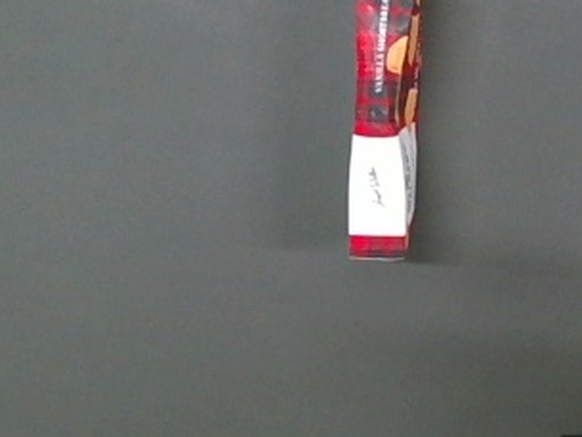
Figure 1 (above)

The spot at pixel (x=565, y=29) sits 57 centimetres from the camera.
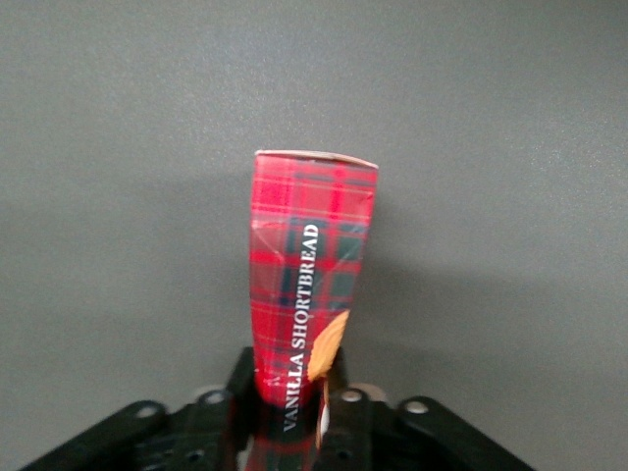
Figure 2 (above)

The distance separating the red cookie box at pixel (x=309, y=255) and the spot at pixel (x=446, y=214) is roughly 14 centimetres.
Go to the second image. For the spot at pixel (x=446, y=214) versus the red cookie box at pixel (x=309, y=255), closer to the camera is the red cookie box at pixel (x=309, y=255).
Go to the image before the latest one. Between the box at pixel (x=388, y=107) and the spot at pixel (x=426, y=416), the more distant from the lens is the spot at pixel (x=426, y=416).
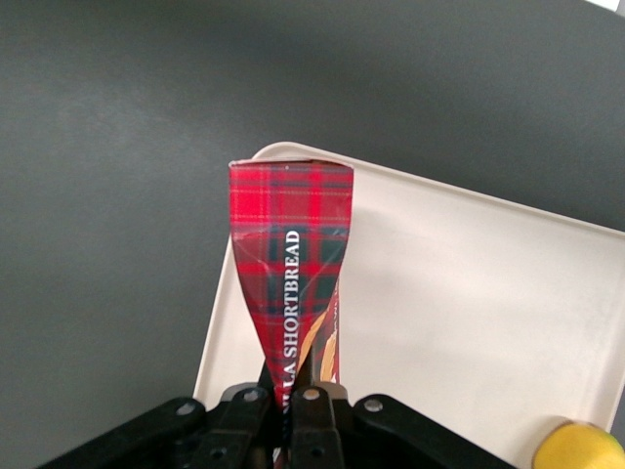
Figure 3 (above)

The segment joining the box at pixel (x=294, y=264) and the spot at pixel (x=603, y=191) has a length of 34 centimetres.
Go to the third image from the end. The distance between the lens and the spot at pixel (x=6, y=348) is 72 centimetres.
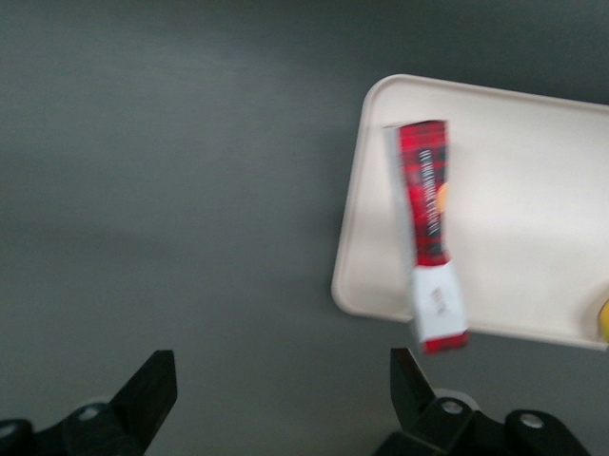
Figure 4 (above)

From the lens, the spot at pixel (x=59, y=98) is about 39 centimetres away.
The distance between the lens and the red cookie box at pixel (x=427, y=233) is 33 centimetres.
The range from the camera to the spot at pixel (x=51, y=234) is 43 centimetres.
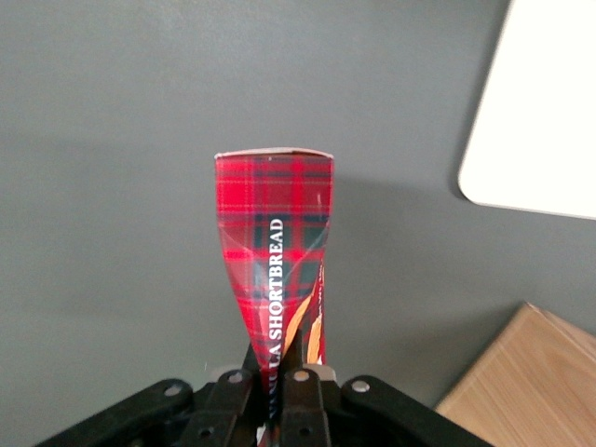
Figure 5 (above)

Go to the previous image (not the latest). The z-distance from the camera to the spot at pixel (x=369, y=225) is 41 centimetres.
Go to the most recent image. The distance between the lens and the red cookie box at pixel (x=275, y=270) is 14 centimetres.
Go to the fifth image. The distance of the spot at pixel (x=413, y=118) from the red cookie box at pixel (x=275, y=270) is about 36 centimetres.
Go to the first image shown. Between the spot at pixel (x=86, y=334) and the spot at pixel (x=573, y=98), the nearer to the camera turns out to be the spot at pixel (x=573, y=98).
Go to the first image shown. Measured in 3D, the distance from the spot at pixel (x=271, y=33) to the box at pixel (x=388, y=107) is 14 centimetres.
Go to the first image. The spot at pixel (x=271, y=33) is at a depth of 61 centimetres.
